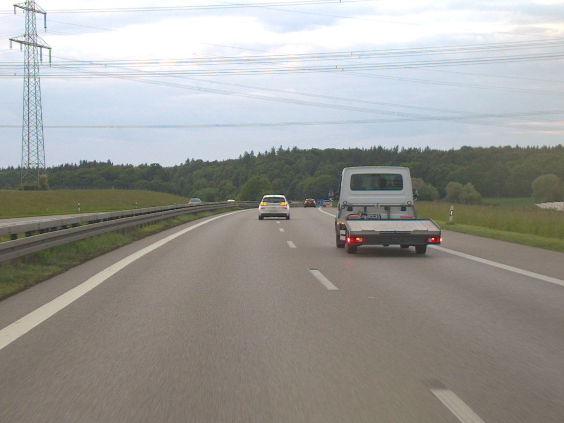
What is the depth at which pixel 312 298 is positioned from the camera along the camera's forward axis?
22.0m

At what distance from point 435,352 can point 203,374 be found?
9.48 ft

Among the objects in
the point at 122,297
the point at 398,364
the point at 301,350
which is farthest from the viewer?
the point at 122,297

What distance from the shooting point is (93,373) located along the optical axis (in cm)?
1279

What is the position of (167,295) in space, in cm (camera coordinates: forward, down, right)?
(2218, 122, -167)

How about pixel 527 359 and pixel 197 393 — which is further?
pixel 527 359

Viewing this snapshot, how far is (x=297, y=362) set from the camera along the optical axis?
13900mm

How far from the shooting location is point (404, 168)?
3915 centimetres

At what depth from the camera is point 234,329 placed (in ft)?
55.8

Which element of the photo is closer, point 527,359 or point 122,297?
point 527,359

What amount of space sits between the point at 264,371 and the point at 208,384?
100 centimetres

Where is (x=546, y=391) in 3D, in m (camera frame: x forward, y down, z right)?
(11.92, 1.39, 2.05)

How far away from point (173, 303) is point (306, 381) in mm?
8606

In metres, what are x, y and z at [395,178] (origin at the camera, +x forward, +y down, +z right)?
(39.09, -0.84, 2.88)

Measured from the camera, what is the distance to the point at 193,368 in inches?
525

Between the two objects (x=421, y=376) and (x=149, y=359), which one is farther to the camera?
(x=149, y=359)

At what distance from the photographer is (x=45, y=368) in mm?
13168

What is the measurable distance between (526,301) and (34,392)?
11.3 meters

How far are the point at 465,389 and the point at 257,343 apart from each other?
382 cm

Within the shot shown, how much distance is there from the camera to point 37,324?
17125mm

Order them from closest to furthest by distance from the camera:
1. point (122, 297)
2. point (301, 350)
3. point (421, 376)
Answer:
point (421, 376) → point (301, 350) → point (122, 297)

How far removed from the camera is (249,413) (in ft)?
34.9

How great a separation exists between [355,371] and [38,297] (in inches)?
375
